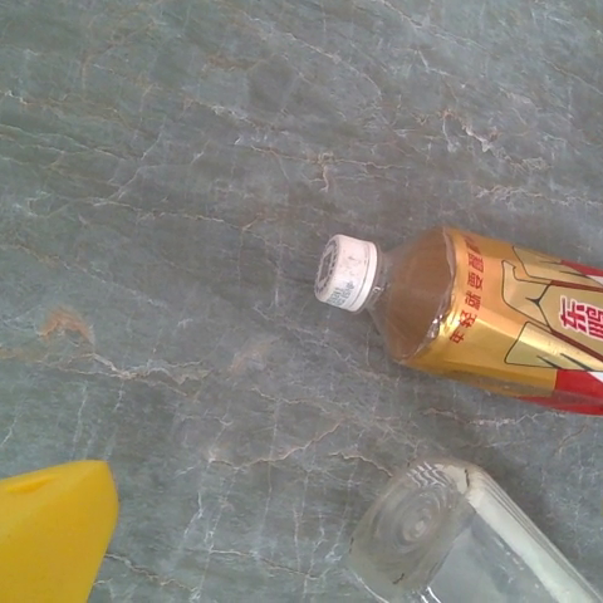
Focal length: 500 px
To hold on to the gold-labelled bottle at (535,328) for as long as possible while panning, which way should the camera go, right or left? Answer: right
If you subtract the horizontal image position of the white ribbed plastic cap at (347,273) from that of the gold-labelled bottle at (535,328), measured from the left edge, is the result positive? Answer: yes
